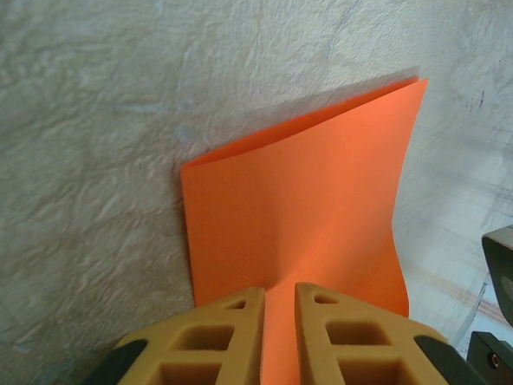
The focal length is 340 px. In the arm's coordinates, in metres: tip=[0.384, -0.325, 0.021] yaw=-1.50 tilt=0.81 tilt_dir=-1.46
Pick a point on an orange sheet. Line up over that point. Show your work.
Orange sheet: at (289, 205)
Spot straight below the gripper: (269, 293)
Error right in the image ≈ 0.006 m
Error up in the image ≈ 0.027 m
Image right, in the arm's axes = (cos(yaw), sin(yaw)) = (cos(-1.50), sin(-1.50)) = (0.071, -0.997)
Image up, in the arm's axes = (-sin(yaw), cos(yaw)) = (0.997, 0.071)
Move = error right · image right + error up · image up = 0.006 · (0.071, -0.997) + 0.027 · (0.997, 0.071) = (0.027, -0.004) m
Target = tip + move = (0.384, -0.325) + (0.027, -0.004) = (0.411, -0.329) m
Length of the move = √(0.027² + (-0.004)²) = 0.027 m
Lined up before the move (within 0.02 m)? 0.027 ≥ 0.02, so no
